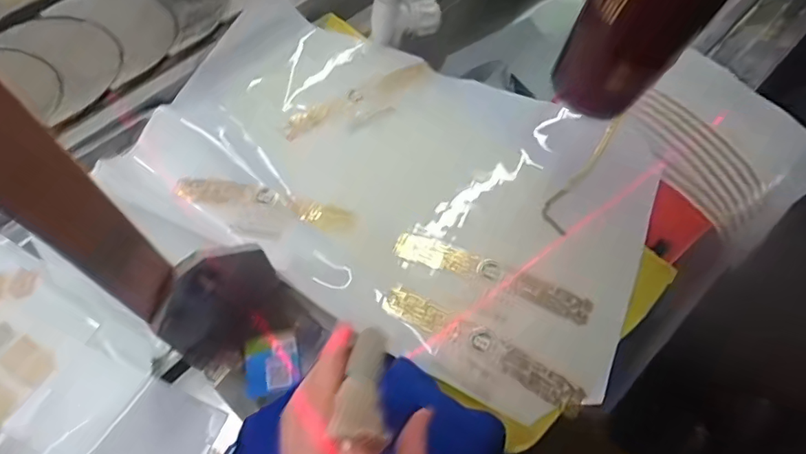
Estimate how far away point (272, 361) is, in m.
0.45
